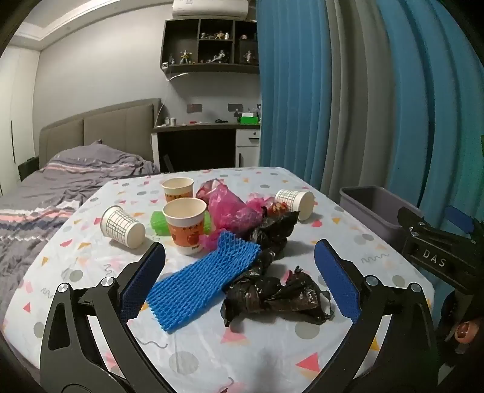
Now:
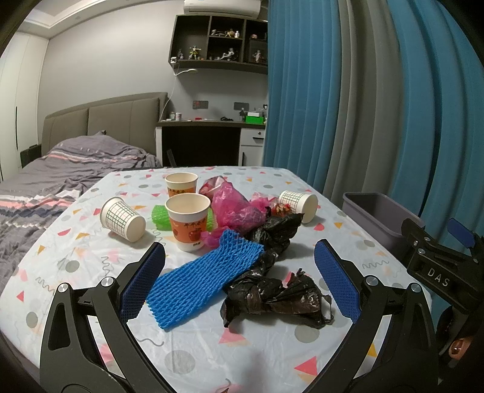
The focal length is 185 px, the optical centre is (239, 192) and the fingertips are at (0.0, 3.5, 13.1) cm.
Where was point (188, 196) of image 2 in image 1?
[185, 201]
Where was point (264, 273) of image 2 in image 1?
[262, 272]
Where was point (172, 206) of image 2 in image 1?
[170, 211]
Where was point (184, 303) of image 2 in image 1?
[185, 305]
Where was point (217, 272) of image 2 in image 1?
[216, 274]
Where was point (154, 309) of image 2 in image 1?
[157, 313]
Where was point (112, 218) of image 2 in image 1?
[112, 226]
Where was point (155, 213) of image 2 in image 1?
[154, 219]
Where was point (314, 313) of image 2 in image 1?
[313, 310]
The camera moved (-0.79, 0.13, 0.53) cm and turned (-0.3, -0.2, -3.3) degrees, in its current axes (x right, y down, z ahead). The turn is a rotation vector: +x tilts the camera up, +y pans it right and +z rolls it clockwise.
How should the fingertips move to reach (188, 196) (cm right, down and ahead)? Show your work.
Match in image 1: (185, 201)
Lens distortion: small
With the camera's turn undone = (185, 201) rotated by (0.3, 0.2, 3.3) degrees = (185, 197)
Parallax in x = 185 − 188 = -3 px, too small to triangulate
Depth ≈ 31.4 cm
Right of the camera ≈ -8.8 cm
Down from the camera ≈ 0.6 cm
Offset = (right, down, depth) − fingertips = (-8.8, 0.6, 31.4) − (0.0, 3.5, 13.1) = (-8.8, -2.9, 18.3) cm
Would the fingertips close on that exact spot? no
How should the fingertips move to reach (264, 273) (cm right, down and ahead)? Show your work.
Match in image 1: (262, 272)
Lens distortion: small
With the camera's turn undone = (262, 272) rotated by (0.3, 0.2, 3.3) degrees = (258, 272)
Parallax in x = 258 − 264 = -6 px, too small to triangulate
Depth ≈ 24.6 cm
Right of the camera ≈ 3.6 cm
Down from the camera ≈ 11.6 cm
Offset = (right, down, depth) − fingertips = (3.6, 11.6, 24.6) − (0.0, 3.5, 13.1) = (3.6, 8.1, 11.5) cm
Would the fingertips close on that exact spot? no
